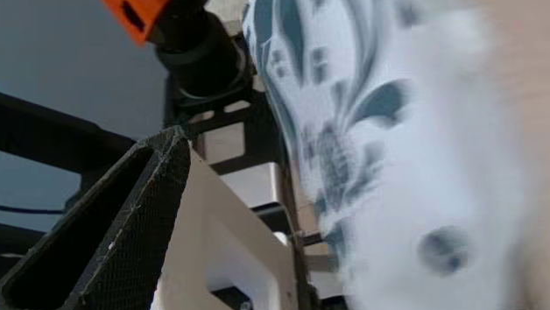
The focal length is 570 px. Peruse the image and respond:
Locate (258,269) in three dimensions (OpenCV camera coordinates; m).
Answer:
(-0.013, 0.103, 0.513)

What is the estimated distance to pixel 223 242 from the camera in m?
0.455

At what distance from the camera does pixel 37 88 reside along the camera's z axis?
107.9cm

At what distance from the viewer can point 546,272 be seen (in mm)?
301

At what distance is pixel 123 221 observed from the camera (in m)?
0.094

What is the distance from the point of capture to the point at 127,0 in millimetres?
637

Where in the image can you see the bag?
[409,201]

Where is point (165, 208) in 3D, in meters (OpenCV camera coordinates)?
(-0.020, 0.010, 0.111)

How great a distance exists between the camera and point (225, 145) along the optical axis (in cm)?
72.0

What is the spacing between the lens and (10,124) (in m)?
0.342

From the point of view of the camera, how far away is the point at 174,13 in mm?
661
